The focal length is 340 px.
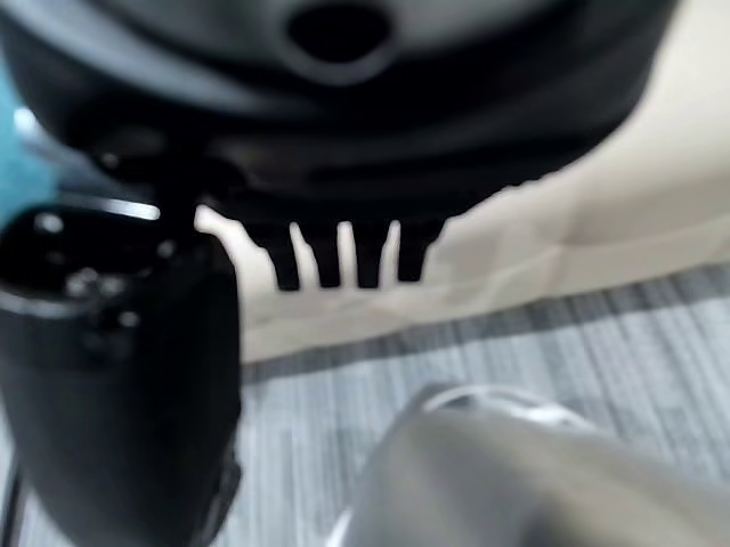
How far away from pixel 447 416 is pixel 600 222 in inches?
9.55

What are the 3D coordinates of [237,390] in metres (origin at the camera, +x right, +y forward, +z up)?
(-0.037, 0.100, -0.031)

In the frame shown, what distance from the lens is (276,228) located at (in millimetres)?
104

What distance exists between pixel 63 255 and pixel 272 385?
0.774m

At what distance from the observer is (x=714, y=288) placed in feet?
1.692

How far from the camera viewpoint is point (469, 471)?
141 millimetres

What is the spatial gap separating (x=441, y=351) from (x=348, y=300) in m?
0.292

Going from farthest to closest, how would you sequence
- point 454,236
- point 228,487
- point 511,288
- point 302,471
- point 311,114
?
point 302,471, point 511,288, point 454,236, point 228,487, point 311,114

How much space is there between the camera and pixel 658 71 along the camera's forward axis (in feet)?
0.800

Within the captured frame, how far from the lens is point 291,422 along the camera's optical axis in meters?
0.739

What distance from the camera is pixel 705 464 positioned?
461mm

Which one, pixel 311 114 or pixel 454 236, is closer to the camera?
pixel 311 114

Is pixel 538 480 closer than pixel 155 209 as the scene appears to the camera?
No

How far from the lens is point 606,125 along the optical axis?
0.059 meters

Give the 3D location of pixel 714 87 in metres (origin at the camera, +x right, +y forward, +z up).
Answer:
(0.244, 0.231, 0.138)

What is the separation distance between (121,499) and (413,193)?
0.313 feet

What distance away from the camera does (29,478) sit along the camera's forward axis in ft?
0.248

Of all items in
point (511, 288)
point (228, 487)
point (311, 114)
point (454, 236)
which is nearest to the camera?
point (311, 114)

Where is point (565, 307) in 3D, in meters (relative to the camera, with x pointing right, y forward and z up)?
(0.345, 0.587, -0.037)

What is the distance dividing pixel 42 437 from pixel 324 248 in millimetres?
81

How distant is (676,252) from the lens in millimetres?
384

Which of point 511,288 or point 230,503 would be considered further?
point 511,288

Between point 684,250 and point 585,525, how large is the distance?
406mm
